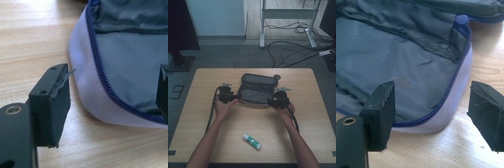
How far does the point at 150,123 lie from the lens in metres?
0.106

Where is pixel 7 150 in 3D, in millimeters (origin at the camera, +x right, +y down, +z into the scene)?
(-22, 20, 57)

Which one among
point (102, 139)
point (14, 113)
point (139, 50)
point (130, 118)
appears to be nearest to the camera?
point (14, 113)

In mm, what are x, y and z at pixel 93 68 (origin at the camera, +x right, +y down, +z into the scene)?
(7, -10, 119)

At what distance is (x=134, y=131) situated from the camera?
0.147 m

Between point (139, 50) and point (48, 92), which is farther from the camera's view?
point (139, 50)

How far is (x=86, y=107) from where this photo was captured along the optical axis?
136mm

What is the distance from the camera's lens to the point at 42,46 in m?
0.168

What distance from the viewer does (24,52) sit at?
162 millimetres

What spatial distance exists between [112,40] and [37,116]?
0.390ft

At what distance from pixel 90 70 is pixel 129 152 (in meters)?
0.071

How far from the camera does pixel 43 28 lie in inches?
6.97

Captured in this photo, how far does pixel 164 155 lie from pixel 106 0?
0.151 metres

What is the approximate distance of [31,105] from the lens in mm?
78

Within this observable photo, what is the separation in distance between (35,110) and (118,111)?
0.178ft

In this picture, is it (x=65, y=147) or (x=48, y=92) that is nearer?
(x=48, y=92)

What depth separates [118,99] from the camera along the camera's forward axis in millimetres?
107

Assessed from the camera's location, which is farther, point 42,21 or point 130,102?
point 42,21

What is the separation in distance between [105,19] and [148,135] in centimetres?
11.7

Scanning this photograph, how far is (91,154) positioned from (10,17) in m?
0.142

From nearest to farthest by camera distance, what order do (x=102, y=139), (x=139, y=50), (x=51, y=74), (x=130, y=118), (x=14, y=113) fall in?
(x=14, y=113) → (x=51, y=74) → (x=130, y=118) → (x=102, y=139) → (x=139, y=50)

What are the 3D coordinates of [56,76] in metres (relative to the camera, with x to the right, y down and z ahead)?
(-0.013, -0.004, 0.092)

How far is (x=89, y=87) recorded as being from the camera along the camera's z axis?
0.124 m
